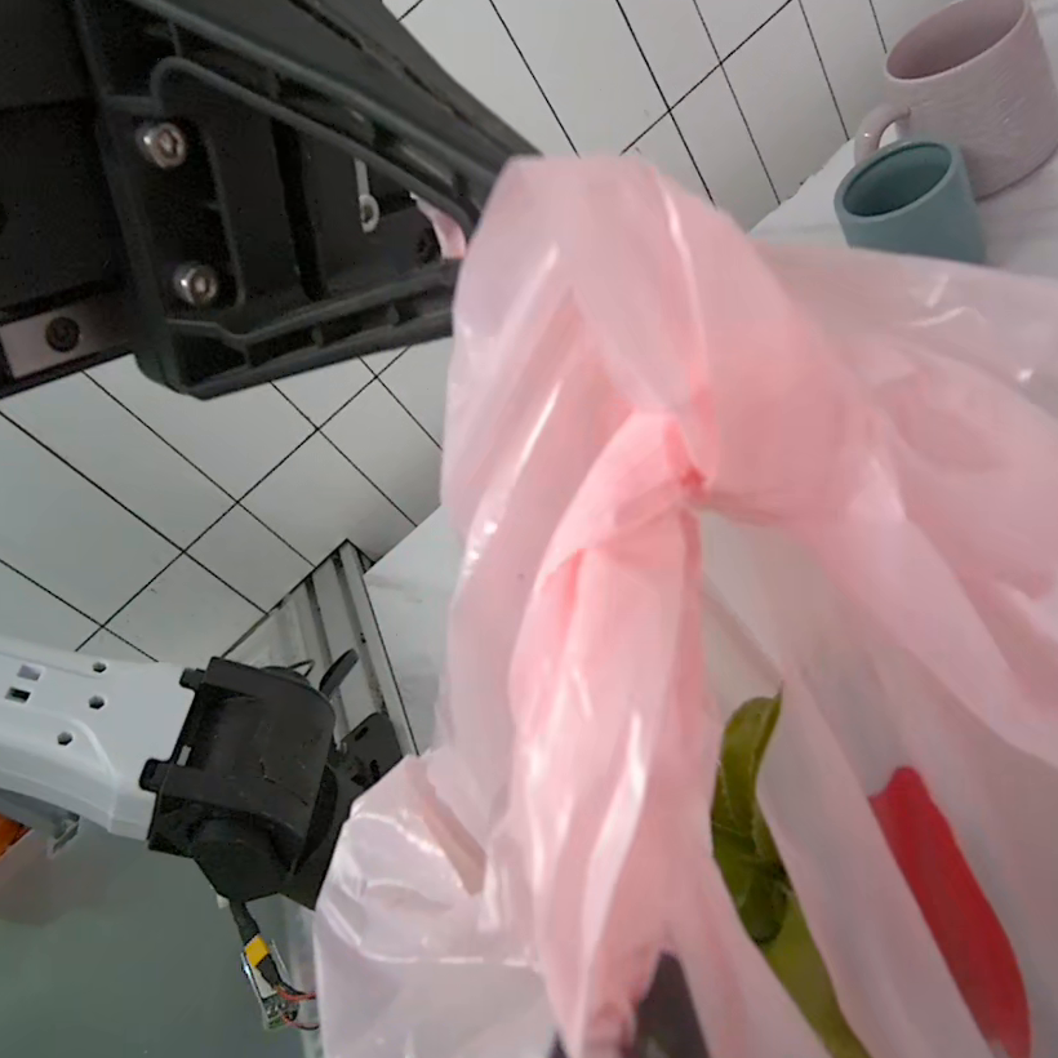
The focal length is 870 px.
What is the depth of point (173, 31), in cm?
12.6
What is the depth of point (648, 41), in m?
0.652
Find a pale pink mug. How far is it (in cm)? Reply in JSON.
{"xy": [964, 69], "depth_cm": 52.1}
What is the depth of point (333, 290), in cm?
15.5
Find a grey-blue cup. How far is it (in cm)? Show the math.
Position in the image: (905, 198)
Edge pixels: (835, 202), (974, 202)
Span in the image = 974 - 835 = 139 px
Physical span ~ 8.0 cm
Distance = focal length * physical span / span in the image = 870 * 8.0 / 139 = 50.1 cm
